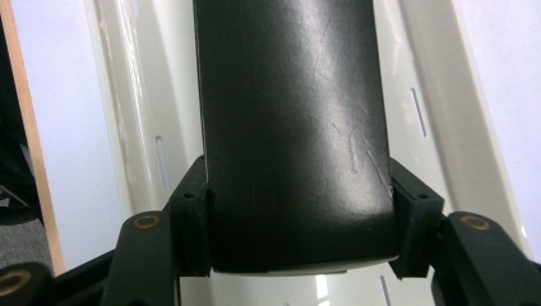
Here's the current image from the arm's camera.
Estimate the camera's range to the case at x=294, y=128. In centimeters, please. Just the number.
8
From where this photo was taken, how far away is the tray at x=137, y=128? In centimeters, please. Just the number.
17
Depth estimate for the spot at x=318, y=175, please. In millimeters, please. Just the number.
77
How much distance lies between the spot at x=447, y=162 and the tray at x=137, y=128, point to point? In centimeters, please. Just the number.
20
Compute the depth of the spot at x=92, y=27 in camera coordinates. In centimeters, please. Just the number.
17
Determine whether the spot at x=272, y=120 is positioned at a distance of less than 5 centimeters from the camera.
no
